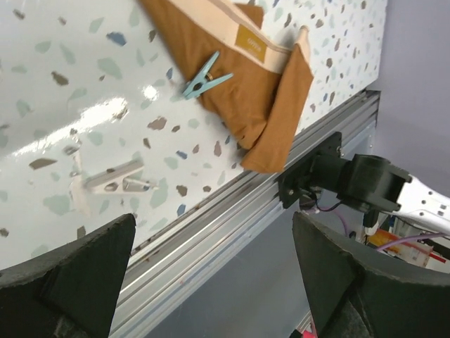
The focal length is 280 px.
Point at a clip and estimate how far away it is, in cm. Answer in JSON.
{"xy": [116, 181], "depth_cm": 25.0}
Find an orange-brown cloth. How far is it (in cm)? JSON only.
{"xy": [260, 103], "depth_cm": 34.6}
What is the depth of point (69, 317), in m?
0.084
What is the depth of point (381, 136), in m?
0.703
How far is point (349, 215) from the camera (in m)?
0.758
